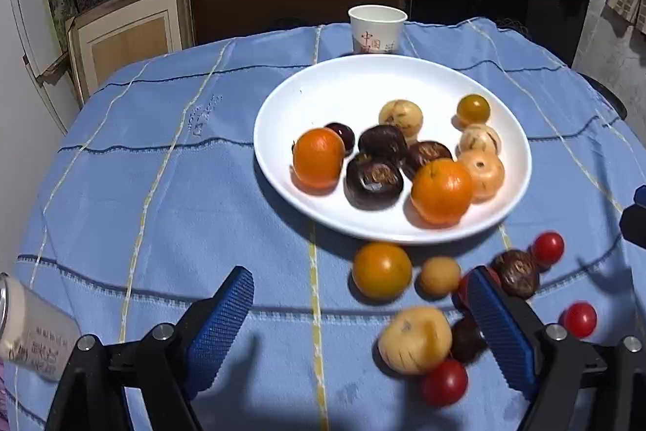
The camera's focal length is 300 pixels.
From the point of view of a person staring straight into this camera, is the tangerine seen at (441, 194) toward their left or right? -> Left
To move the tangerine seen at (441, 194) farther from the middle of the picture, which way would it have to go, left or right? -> Right
